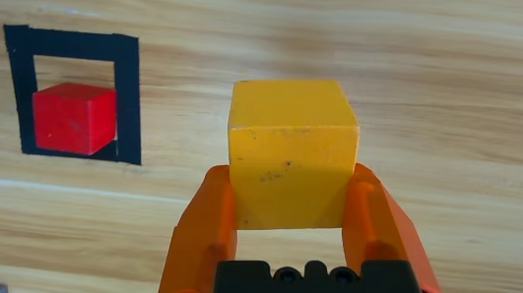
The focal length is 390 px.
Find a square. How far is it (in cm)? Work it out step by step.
Position in the image: (125, 98)
Edge pixels: (15, 94), (139, 94)
Span in pixels = 139 - 15 = 124 px
True span: about 10.0 cm
Distance from the camera = focal length * true span / span in pixels = 390 * 10.0 / 124 = 31.5 cm
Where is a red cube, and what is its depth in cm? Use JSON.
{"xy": [74, 117], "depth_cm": 26.3}
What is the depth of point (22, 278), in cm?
36.6
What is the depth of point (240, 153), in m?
0.122
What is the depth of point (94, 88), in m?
0.289
